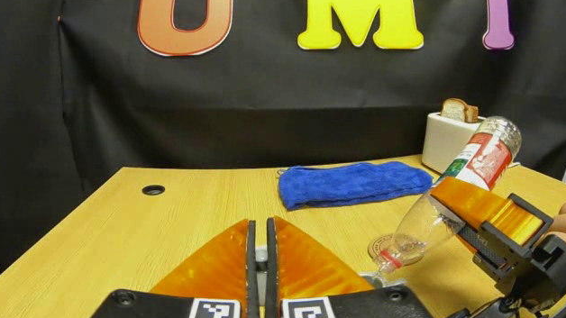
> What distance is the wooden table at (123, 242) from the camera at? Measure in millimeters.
401
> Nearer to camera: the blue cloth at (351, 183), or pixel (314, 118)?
blue cloth at (351, 183)
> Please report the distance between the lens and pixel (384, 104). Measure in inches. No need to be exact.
27
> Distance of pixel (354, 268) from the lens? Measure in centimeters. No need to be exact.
38
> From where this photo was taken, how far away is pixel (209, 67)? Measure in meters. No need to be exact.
0.66
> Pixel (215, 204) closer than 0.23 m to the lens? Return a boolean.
False
